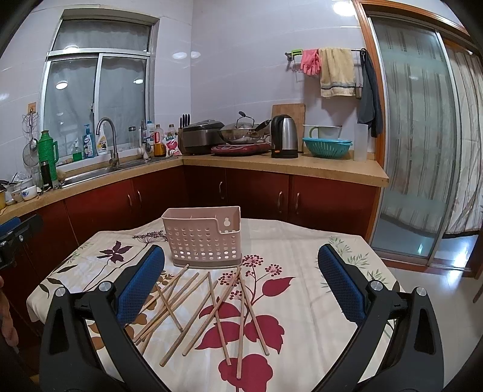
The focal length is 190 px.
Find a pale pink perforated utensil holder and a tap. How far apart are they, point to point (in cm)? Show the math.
Pale pink perforated utensil holder: at (203, 237), depth ≈ 41.7 cm
Tap: at (114, 157), depth ≈ 112.0 cm
Offset across the image ≈ 92.3 cm
Depth offset = 112.0 − 41.7 = 70.3 cm
Distance = √(offset across the image² + depth offset²) = √(92.3² + 70.3²) = 116.0 cm
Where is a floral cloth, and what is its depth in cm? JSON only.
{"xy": [305, 330], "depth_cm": 25.7}
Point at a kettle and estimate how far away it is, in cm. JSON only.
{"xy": [284, 146], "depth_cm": 91.1}
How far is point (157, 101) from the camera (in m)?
1.444
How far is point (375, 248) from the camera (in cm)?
129.4
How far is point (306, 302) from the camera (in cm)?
32.2
